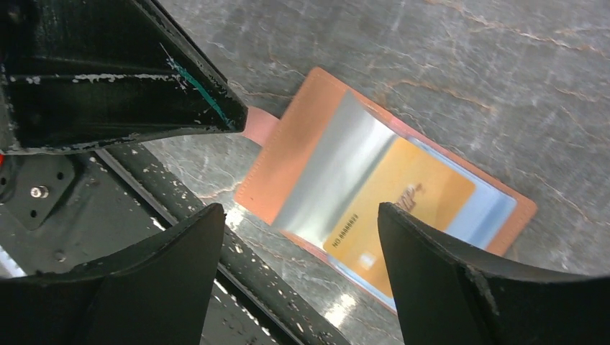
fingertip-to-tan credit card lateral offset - 6.6cm right
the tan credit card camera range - 18.7cm
